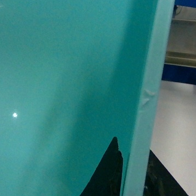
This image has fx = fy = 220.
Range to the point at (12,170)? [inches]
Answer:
6.0in.
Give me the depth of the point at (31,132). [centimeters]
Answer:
15.5cm.
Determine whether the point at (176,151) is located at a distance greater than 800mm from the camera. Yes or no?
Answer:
No.
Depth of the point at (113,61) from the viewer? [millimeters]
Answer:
151mm.
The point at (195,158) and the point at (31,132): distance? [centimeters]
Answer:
33.7cm.
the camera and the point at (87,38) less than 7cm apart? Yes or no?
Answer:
No.
